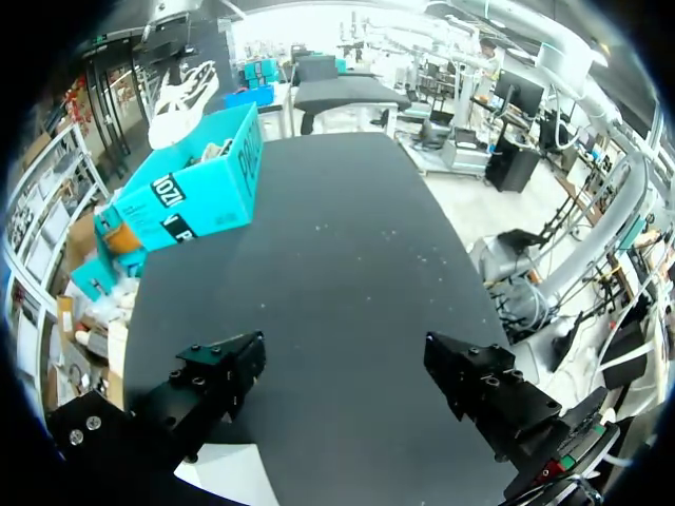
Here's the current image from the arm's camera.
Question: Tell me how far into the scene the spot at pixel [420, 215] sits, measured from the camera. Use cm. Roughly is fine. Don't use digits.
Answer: Forty-three centimetres.

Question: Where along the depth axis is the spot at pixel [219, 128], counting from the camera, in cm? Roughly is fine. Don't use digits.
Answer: Fifty-four centimetres.

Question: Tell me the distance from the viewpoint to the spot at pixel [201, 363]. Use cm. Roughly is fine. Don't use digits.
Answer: Six centimetres.

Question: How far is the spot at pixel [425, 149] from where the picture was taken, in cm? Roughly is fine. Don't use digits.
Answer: One hundred ninety-eight centimetres.

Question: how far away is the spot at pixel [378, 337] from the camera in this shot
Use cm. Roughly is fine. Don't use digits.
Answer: Twenty-nine centimetres.

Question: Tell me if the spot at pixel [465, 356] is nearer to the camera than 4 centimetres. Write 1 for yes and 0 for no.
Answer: 0

